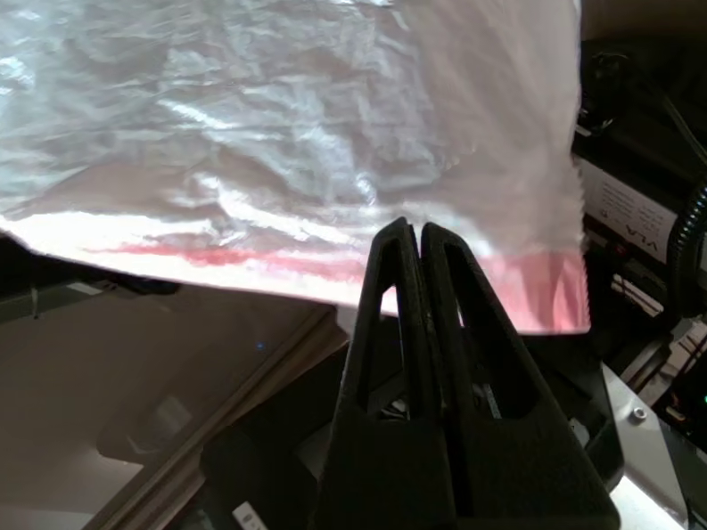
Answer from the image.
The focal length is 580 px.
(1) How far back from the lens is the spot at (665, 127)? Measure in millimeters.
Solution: Looks like 451 mm.
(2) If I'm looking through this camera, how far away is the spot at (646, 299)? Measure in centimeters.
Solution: I'd estimate 51.1 cm.
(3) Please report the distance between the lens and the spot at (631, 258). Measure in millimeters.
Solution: It's roughly 526 mm from the lens.
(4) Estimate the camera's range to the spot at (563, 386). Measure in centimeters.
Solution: Depth: 43.0 cm.
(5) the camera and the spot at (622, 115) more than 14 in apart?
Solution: Yes.
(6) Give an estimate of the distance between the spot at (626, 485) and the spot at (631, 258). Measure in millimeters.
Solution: 220 mm or so.
